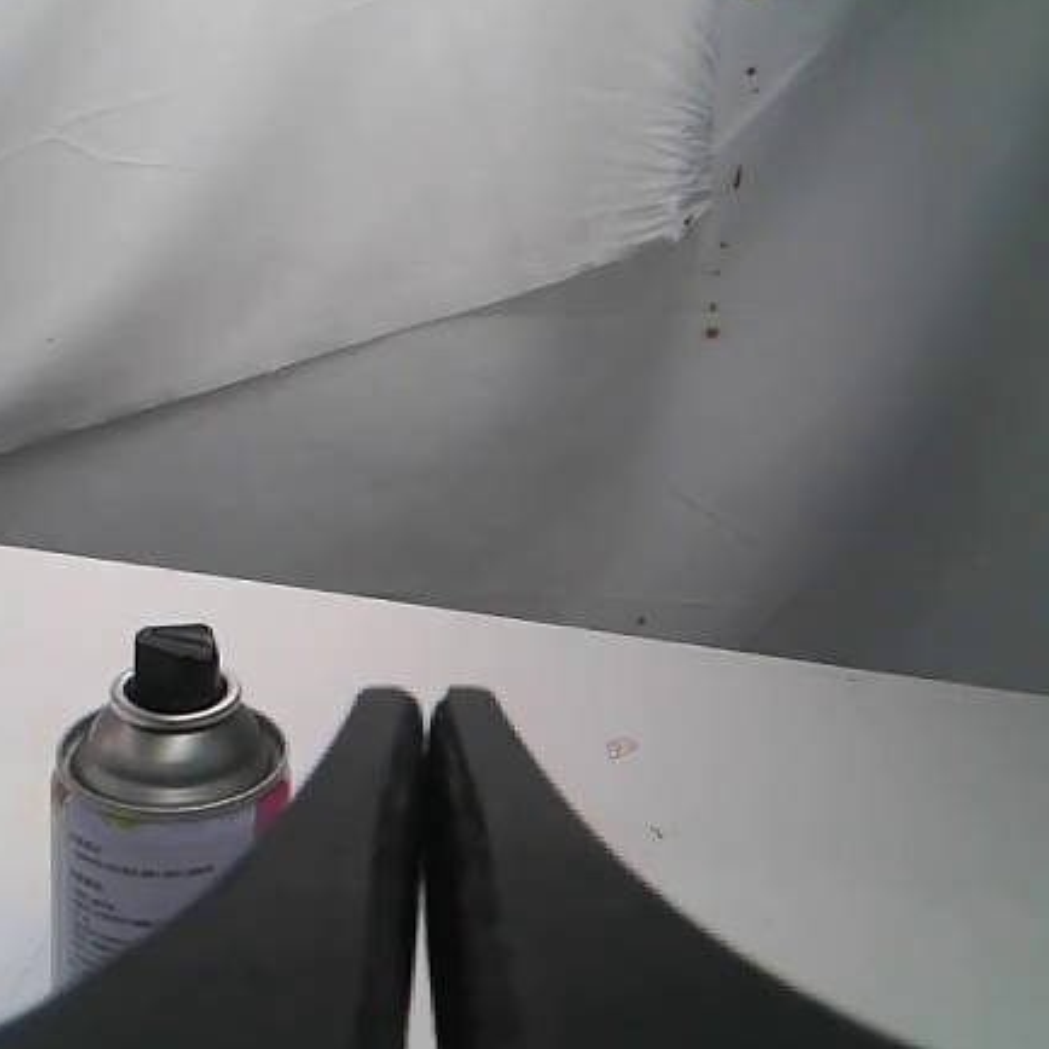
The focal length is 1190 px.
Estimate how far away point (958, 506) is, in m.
1.00
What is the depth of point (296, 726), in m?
0.57
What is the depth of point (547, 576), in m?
1.05
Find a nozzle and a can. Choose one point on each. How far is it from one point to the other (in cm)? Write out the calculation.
Nozzle: pixel (172, 658), depth ≈ 28.8 cm
Can: pixel (163, 852), depth ≈ 28.2 cm
Gap across the image ≈ 4.5 cm
Depth gap = 28.8 − 28.2 = 0.6 cm
Distance = √(gap across the image² + depth gap²) = √(4.5² + 0.6²) = 4.5 cm
